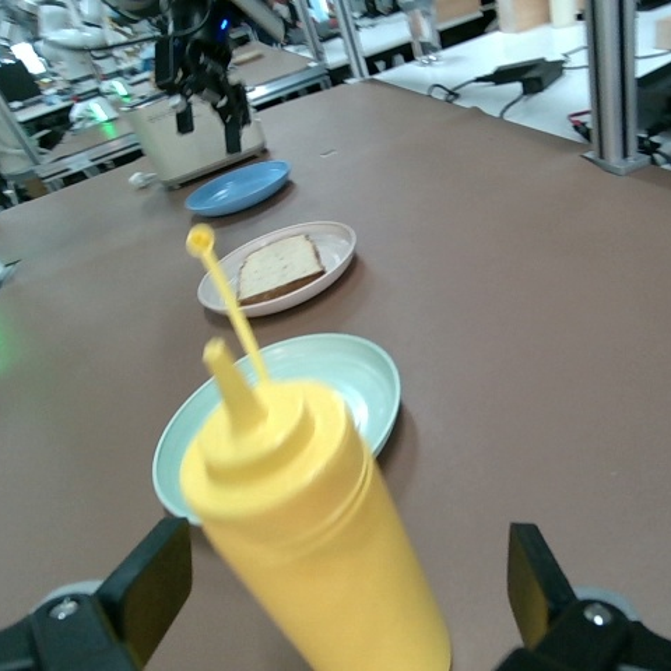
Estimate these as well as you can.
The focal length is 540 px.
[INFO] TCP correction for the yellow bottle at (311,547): Left: 1.3cm, down: 0.2cm
